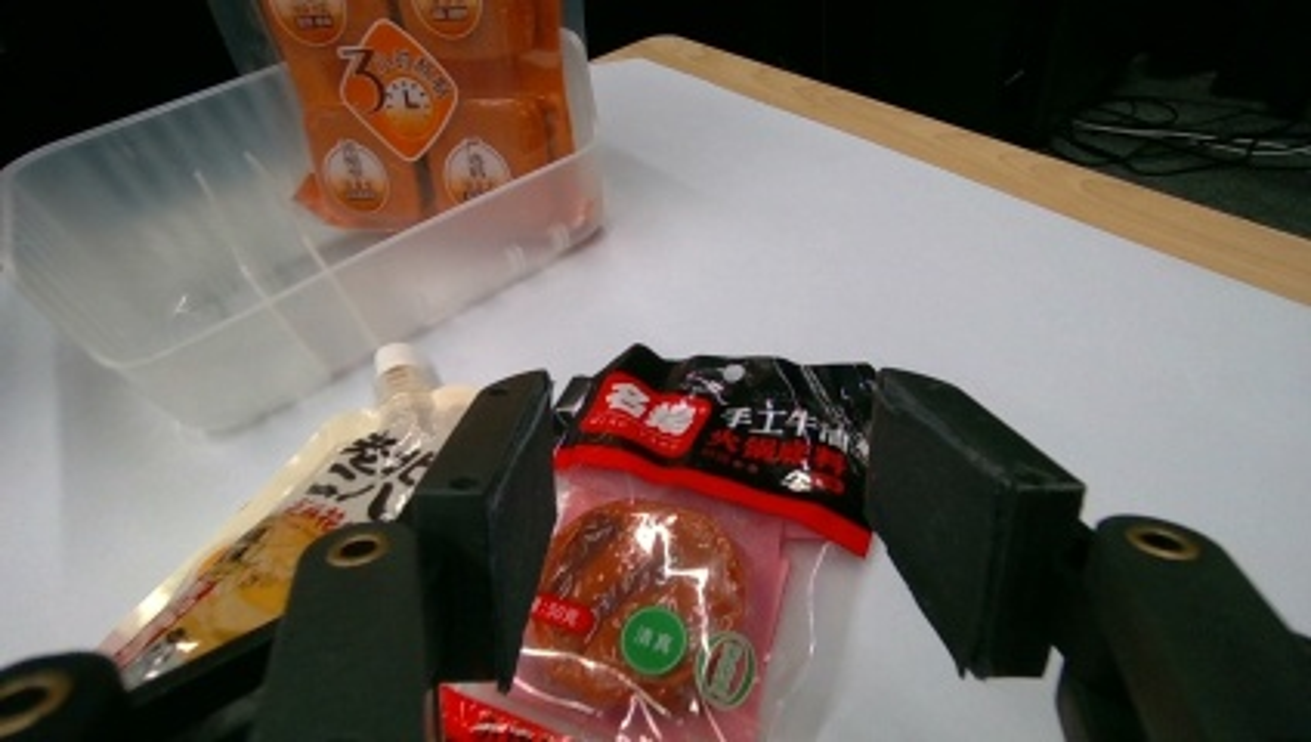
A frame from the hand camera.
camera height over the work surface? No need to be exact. 18 cm
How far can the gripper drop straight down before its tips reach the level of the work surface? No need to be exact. 10 cm
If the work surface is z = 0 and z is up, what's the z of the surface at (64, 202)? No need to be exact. 7 cm
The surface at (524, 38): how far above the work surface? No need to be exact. 10 cm
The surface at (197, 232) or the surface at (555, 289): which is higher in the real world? the surface at (197, 232)
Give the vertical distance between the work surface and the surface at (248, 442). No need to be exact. 0 cm
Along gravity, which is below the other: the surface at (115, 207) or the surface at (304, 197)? the surface at (304, 197)
